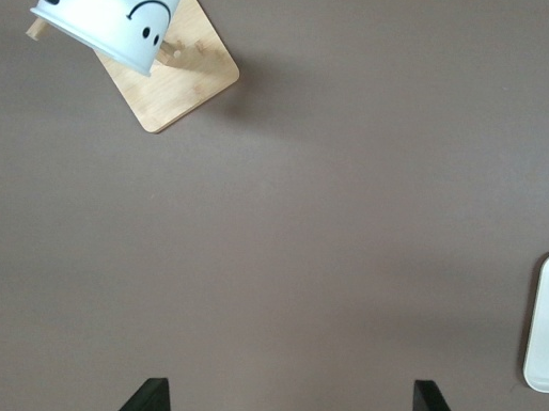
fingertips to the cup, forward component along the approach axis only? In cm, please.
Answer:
17.6 cm.
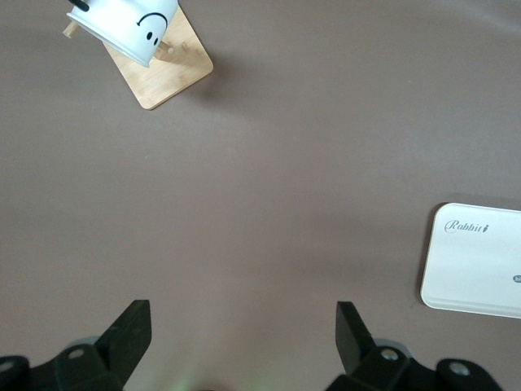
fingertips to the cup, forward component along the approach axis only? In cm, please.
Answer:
19.3 cm.
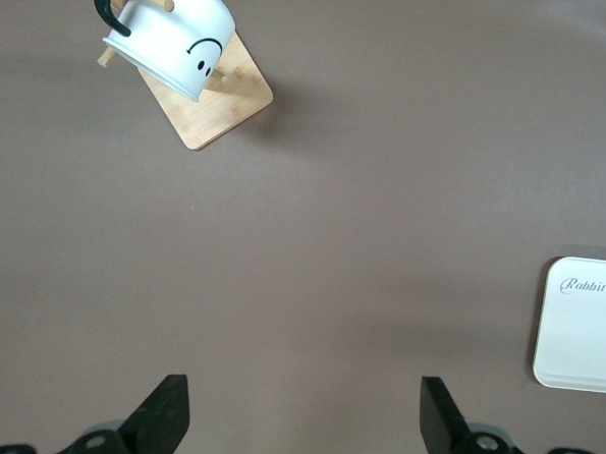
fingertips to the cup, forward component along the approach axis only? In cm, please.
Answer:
20.1 cm.
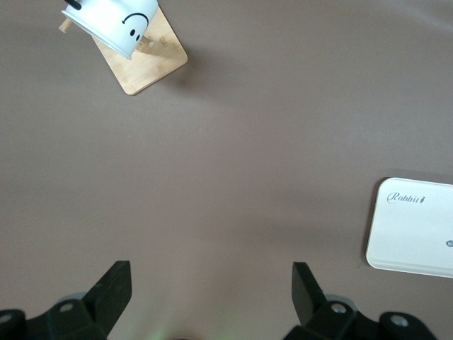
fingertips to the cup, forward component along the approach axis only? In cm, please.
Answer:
19.5 cm.
